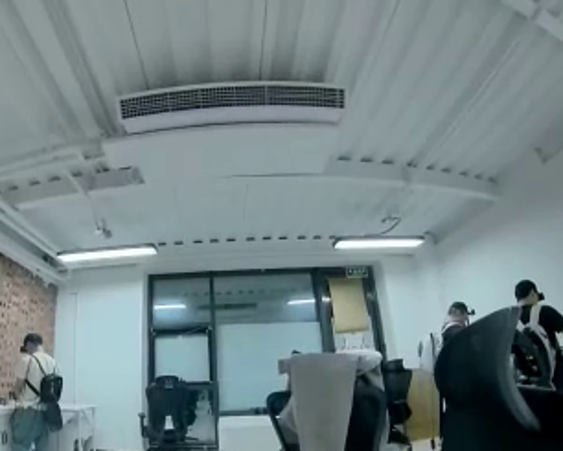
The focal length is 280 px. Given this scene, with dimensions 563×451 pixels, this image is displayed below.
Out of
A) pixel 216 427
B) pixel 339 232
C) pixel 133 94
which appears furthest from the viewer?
pixel 339 232

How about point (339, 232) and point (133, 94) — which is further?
point (339, 232)

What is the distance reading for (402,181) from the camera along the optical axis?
2.815 meters

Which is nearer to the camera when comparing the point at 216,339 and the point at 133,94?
the point at 133,94

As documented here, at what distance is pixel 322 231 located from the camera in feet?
12.841

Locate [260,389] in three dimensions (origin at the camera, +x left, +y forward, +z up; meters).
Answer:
(0.202, 3.233, -2.143)

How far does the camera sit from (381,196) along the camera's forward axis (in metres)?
3.321

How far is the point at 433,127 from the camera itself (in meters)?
2.469

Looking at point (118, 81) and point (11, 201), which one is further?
point (11, 201)

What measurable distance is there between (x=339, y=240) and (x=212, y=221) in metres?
1.488

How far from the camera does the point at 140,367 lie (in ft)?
9.275

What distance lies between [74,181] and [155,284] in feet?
7.181

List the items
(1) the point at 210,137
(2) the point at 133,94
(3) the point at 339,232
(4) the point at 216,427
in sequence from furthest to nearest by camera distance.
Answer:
1. (3) the point at 339,232
2. (4) the point at 216,427
3. (1) the point at 210,137
4. (2) the point at 133,94

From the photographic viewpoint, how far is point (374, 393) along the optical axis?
957 millimetres

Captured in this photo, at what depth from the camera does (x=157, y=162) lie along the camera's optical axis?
6.257ft

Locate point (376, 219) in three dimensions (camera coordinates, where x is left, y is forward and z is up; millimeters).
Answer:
(-1244, 3790, 101)

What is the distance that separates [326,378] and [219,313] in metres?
2.996

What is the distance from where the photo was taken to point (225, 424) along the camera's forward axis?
2326 mm

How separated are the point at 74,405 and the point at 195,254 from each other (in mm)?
2538

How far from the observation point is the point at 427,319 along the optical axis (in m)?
3.835

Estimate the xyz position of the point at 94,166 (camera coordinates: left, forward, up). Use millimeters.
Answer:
(1589, 2160, 620)

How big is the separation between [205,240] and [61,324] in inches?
94.01

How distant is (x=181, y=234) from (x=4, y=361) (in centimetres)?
263.3
